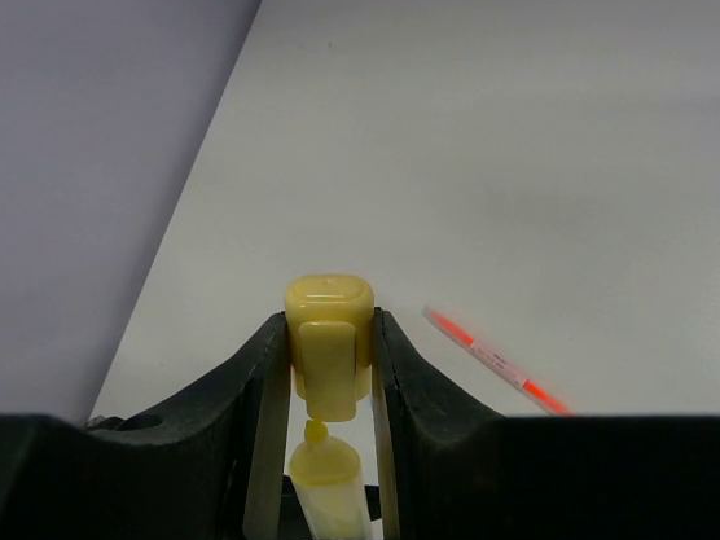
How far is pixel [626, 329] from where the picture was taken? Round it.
About 13 inches.
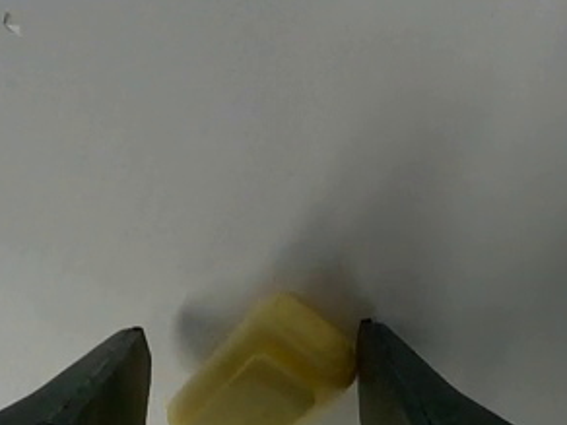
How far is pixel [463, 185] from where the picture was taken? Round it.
About 5 inches.
